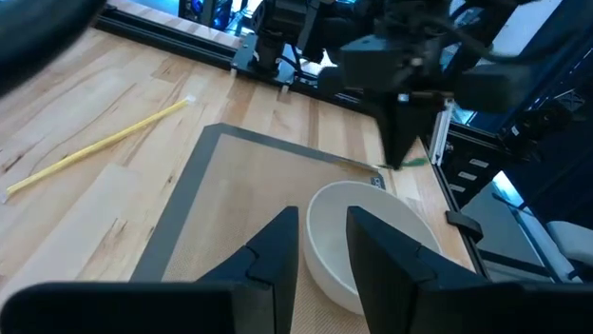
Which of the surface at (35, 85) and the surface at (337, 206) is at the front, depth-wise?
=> surface at (337, 206)
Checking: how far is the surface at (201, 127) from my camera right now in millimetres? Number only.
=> 477
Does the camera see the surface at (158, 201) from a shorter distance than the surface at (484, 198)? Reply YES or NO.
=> YES
